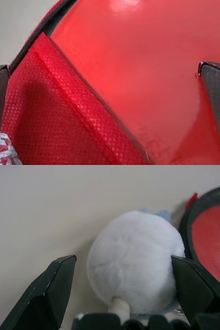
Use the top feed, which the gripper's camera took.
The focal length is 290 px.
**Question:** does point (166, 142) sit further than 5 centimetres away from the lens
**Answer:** yep

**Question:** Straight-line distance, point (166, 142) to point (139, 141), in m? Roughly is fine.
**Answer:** 0.01 metres

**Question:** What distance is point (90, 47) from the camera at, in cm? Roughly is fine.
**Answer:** 12 centimetres

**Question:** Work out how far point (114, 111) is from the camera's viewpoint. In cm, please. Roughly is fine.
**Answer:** 11 centimetres

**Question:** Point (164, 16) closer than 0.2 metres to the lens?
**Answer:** yep

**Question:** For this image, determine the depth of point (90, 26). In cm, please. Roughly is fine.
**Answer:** 13 centimetres

